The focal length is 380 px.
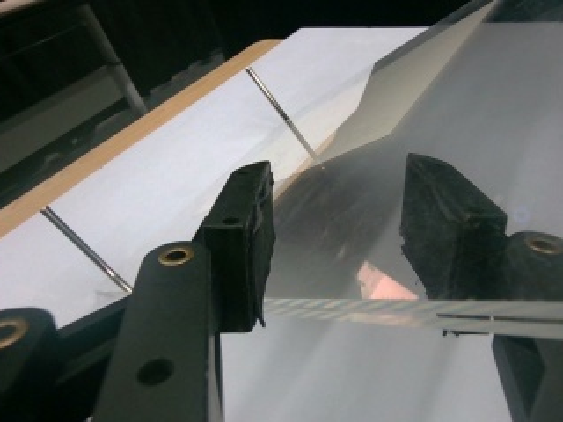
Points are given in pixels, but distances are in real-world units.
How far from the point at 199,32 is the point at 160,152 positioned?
92.97 inches

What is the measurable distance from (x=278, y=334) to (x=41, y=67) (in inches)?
78.86

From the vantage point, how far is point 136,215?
1.147 ft

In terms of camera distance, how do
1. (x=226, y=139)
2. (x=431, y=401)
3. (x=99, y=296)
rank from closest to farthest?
1. (x=431, y=401)
2. (x=99, y=296)
3. (x=226, y=139)

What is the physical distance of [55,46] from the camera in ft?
5.791

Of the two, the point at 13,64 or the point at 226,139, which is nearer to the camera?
the point at 226,139

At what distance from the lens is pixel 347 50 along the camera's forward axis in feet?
1.724

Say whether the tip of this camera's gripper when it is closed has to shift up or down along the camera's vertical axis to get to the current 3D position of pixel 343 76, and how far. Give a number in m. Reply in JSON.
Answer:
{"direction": "up", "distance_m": 0.161}

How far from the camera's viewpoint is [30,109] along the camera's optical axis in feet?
5.289

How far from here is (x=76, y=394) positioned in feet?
0.216

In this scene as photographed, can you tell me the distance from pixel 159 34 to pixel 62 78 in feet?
2.243

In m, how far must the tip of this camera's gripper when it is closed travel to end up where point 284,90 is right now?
0.396

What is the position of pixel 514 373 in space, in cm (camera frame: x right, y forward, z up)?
(4.1, 6.3, -2.9)

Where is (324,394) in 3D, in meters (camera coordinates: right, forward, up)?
(0.022, 0.188, -0.092)

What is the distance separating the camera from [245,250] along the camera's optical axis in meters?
0.082

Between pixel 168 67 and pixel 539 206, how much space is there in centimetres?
249.5

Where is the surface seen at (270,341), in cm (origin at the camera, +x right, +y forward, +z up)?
(-0.6, 21.9, -7.5)

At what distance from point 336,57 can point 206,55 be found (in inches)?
90.73

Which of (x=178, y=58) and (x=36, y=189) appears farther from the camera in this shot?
(x=178, y=58)

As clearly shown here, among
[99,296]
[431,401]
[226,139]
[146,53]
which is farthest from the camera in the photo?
[146,53]

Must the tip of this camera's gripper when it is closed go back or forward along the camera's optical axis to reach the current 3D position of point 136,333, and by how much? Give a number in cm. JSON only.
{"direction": "back", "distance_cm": 4.7}

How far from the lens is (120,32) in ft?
6.926

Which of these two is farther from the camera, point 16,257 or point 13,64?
point 13,64

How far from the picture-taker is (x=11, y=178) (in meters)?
1.865

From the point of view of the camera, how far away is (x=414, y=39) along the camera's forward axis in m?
0.502

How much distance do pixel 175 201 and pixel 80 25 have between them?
1.834 m

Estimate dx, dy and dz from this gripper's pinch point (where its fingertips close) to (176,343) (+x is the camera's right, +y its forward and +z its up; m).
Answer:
(-0.030, -0.050, -0.024)
